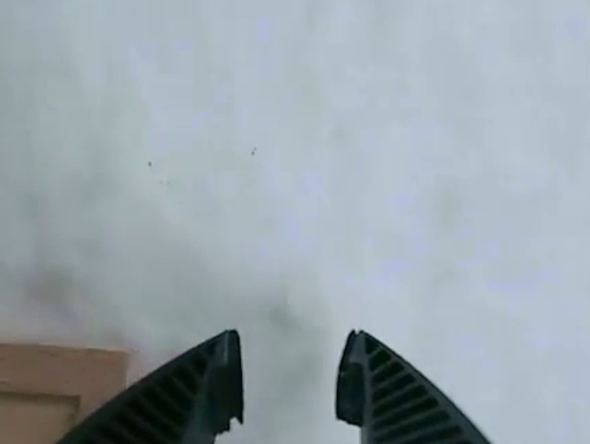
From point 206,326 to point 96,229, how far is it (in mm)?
34

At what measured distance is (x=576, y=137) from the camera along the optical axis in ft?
0.504

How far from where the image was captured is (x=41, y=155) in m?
0.139

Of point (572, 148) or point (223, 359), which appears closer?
point (223, 359)

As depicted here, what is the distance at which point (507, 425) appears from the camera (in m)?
0.150

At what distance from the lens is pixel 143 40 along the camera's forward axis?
0.460 ft

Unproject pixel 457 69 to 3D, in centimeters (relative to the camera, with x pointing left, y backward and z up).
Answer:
(-3.8, -15.0, 3.6)

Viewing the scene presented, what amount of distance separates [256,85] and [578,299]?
9.3 cm

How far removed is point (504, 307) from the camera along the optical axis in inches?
5.95

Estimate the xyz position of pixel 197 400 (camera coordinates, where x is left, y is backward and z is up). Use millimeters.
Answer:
(17, -105, -31)

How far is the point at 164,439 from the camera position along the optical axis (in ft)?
0.310

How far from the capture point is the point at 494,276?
0.151m

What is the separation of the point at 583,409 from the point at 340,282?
2.65 inches

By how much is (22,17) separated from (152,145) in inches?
1.54

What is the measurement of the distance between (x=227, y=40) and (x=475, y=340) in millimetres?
92

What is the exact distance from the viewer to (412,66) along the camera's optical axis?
14.9cm

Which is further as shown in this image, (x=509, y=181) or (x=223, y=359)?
(x=509, y=181)

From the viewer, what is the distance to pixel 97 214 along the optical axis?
142 millimetres

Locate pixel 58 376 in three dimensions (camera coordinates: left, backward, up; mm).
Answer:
(51, -129, -33)
